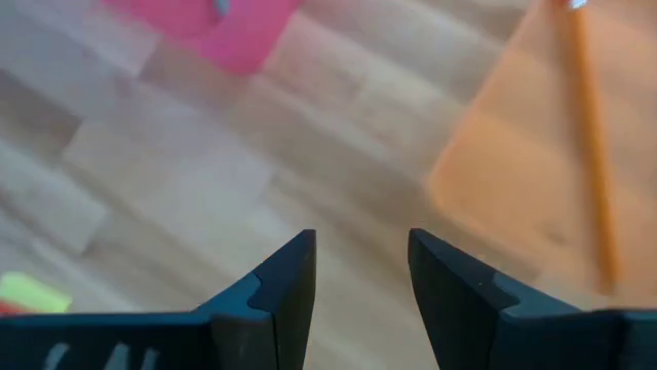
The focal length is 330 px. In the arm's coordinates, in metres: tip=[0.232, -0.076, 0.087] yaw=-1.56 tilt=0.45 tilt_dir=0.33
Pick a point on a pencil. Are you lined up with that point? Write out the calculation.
Pencil: at (591, 144)
Going straight down, the gripper lands at: (376, 226)
Error right in the picture: about 0.128 m
Error up in the picture: about 0.051 m
Picture right, in the arm's axes = (cos(yaw), sin(yaw)) = (cos(-1.56), sin(-1.56)) = (0.011, -1.000)
Picture up, in the arm's axes = (-sin(yaw), cos(yaw)) = (1.000, 0.011)
Move = error right * picture right + error up * picture up = 0.128 * (0.011, -1.000) + 0.051 * (1.000, 0.011) = (0.052, -0.127) m
New position = tip + move = (0.232, -0.076) + (0.052, -0.127) = (0.284, -0.203) m
Length of the move = sqrt(0.052^2 + (-0.127)^2) = 0.137 m
Lined up (within 0.02 m)? 0.137 >= 0.02, so no
